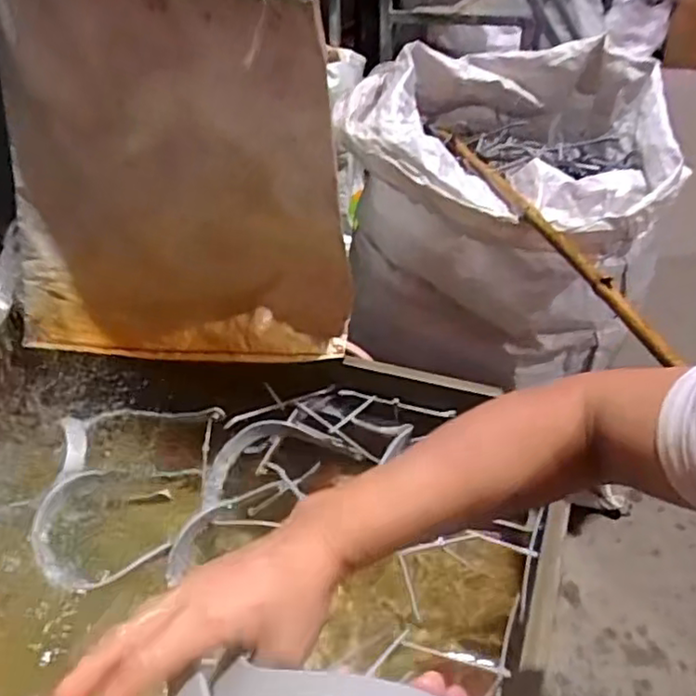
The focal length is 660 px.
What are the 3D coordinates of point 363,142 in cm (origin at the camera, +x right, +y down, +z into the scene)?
(2.1, -27.6, 88.6)

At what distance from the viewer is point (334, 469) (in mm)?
852

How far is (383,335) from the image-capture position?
3.321ft

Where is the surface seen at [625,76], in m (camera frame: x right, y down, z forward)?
(0.431, -0.421, 1.020)

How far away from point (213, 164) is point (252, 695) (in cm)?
72.1

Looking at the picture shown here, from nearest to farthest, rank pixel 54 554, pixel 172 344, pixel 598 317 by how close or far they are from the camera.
pixel 54 554
pixel 598 317
pixel 172 344

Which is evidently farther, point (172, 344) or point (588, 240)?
point (172, 344)

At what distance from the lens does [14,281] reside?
1019 millimetres

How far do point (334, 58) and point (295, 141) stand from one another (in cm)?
93.5

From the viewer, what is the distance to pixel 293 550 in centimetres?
36.7

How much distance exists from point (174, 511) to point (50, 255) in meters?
0.48

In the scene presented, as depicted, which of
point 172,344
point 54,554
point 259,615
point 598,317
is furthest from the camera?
point 172,344

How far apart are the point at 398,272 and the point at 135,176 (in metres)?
0.41

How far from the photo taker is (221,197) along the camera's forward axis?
3.101 ft

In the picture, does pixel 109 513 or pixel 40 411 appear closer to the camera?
pixel 109 513

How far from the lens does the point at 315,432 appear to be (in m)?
0.89

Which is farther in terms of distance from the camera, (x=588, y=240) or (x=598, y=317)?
(x=598, y=317)

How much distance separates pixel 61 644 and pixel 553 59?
1.06m

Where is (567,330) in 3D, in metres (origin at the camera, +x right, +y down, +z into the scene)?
(0.295, -0.024, 0.890)

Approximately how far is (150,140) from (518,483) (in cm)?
73.0

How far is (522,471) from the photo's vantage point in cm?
39.1

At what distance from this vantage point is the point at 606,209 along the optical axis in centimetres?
83.6

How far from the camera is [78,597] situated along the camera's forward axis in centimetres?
69.6
